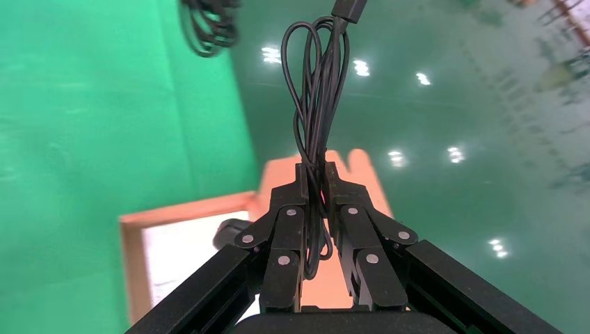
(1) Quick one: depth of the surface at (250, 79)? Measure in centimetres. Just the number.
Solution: 61.2
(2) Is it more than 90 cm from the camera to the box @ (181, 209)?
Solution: No.
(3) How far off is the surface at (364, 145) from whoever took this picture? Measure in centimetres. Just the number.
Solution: 62.3
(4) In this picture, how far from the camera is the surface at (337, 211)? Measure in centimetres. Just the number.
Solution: 11.9
